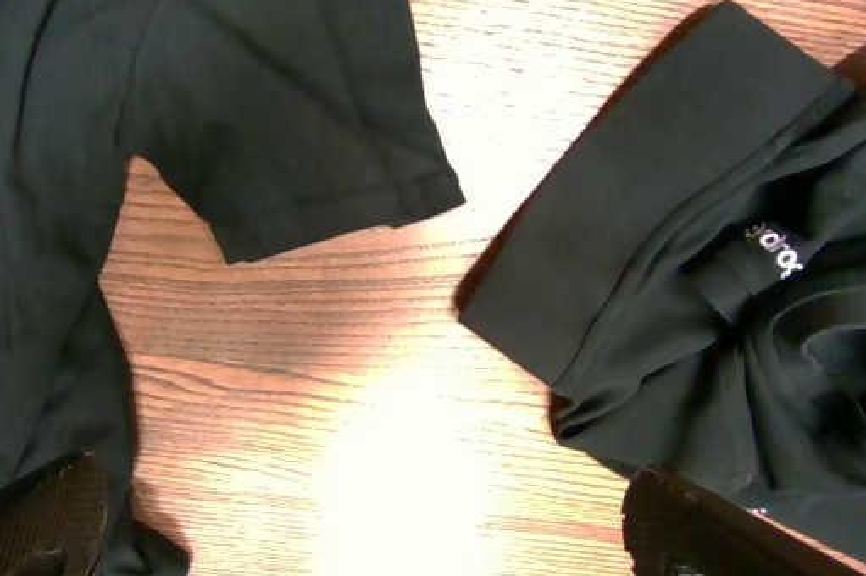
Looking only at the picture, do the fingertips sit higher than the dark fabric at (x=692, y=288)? no
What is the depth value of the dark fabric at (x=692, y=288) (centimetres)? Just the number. 25.3
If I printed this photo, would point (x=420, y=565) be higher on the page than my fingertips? no
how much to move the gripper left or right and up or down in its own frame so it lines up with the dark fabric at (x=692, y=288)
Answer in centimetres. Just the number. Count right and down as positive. 15.0, 3.9
